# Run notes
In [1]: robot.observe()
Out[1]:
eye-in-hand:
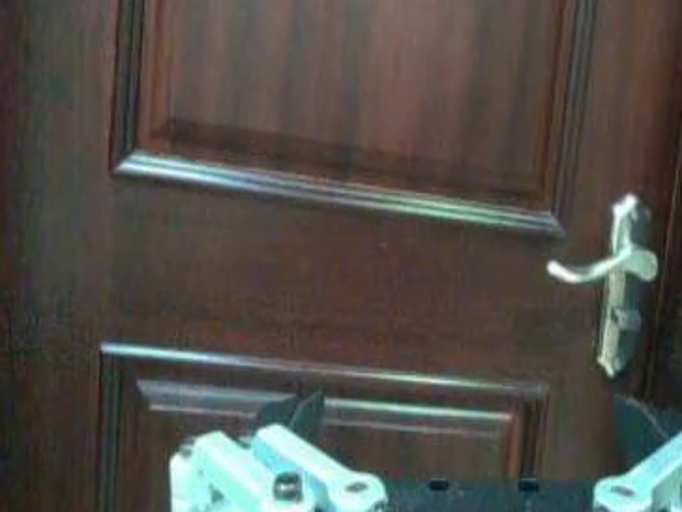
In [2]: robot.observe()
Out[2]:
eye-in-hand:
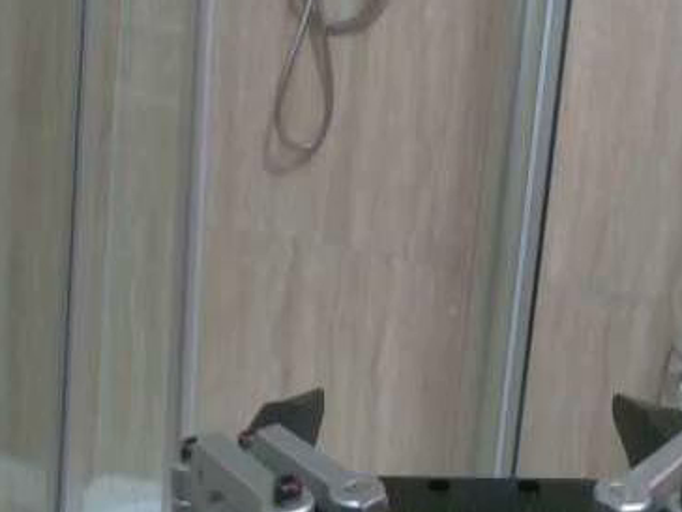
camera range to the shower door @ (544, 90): 87 centimetres
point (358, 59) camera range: 128 centimetres
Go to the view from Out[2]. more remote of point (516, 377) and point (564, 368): point (564, 368)
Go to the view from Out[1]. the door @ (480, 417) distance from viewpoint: 64 centimetres
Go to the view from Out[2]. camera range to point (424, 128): 128 centimetres
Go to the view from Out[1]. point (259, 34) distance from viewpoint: 59 centimetres
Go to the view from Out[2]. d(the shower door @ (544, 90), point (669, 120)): 54 centimetres
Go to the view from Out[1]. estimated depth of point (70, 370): 63 centimetres
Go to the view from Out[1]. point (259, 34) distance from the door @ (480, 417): 37 centimetres
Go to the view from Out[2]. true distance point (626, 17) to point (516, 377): 68 centimetres
